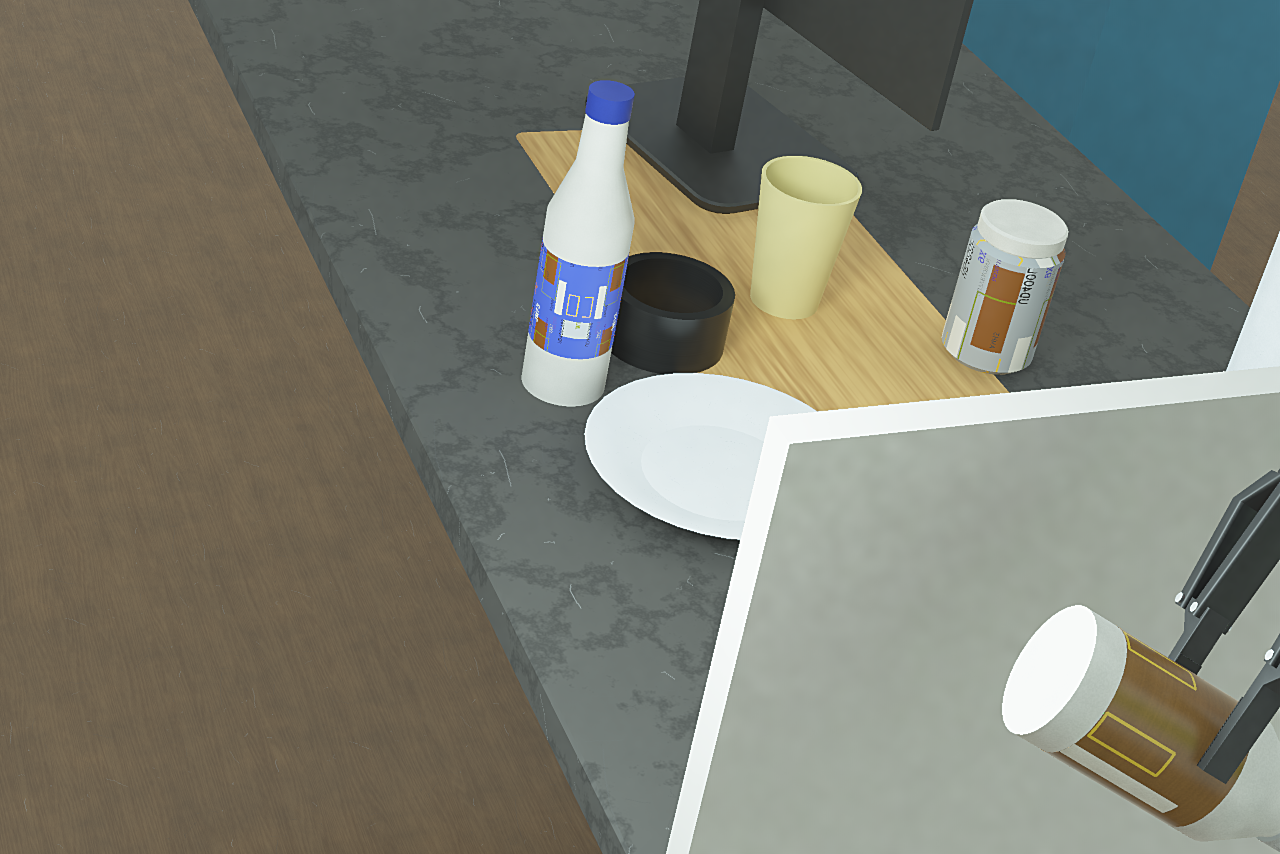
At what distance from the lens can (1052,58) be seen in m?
2.651

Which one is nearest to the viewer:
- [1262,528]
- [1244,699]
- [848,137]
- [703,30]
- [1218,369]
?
[1244,699]

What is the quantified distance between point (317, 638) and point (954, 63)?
3.765 ft

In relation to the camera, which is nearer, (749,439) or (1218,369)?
(749,439)

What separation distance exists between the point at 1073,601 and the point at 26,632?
1.589 meters

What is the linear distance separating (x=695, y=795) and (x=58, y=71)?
2719mm

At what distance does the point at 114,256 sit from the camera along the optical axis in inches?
117.39

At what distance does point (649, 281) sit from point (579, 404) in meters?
0.147

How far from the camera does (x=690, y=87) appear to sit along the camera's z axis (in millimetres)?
1799

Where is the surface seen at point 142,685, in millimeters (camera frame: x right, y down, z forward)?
(-546, 284, 2276)

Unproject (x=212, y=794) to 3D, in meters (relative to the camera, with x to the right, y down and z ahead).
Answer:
(-0.446, 0.383, 2.161)

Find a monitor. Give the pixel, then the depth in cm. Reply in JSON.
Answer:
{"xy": [739, 143], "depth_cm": 181.9}

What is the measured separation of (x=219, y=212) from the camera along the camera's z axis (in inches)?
123.21

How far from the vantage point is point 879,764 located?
1031mm

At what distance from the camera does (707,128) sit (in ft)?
5.872

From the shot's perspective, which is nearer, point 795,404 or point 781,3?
point 795,404

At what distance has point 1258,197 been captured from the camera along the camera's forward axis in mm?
3758

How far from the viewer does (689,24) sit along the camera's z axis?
2.039 meters
